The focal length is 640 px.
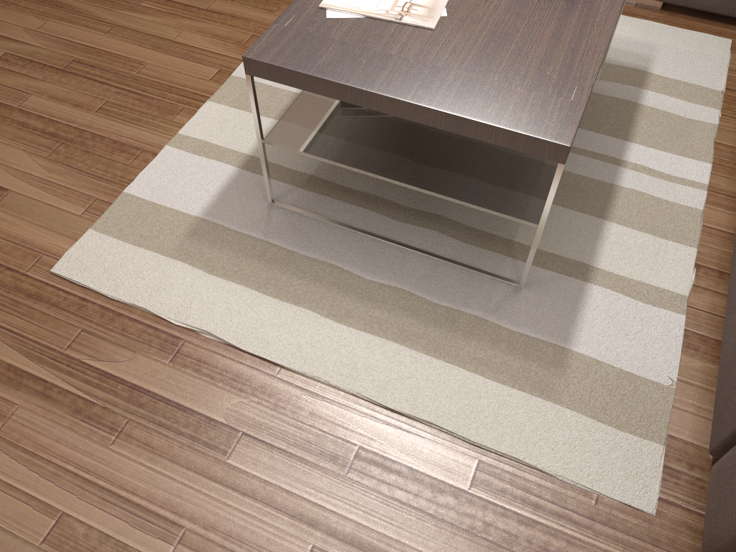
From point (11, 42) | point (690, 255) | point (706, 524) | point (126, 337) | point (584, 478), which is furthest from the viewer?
point (11, 42)

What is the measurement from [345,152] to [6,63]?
5.34 ft

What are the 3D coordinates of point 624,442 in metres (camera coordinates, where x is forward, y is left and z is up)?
(1.60, -0.64, -0.42)

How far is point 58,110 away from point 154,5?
748mm

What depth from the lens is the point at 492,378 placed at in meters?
1.70

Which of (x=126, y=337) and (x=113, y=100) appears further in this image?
(x=113, y=100)

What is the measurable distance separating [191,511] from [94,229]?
98cm

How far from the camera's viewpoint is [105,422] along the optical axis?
1.64 meters

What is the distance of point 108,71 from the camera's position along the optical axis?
8.27 ft

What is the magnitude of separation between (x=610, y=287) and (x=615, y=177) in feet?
1.57

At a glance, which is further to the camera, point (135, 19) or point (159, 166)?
point (135, 19)

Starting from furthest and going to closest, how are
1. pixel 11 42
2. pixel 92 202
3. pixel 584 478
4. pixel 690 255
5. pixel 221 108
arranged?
pixel 11 42 > pixel 221 108 > pixel 92 202 > pixel 690 255 > pixel 584 478

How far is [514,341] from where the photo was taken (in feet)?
5.82

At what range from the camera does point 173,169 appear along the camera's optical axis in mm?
2177

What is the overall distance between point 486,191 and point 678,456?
83 cm

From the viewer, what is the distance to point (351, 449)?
1.59 meters

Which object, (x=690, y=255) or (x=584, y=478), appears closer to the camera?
(x=584, y=478)

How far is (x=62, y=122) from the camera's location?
7.67 feet

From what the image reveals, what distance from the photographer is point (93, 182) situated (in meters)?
2.15

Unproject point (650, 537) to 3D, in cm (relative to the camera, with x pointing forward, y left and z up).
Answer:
(147, -65, -60)

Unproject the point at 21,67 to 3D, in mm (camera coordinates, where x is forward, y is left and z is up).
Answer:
(2538, 1381, 831)

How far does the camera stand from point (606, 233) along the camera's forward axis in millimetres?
2012

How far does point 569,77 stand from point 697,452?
990 millimetres
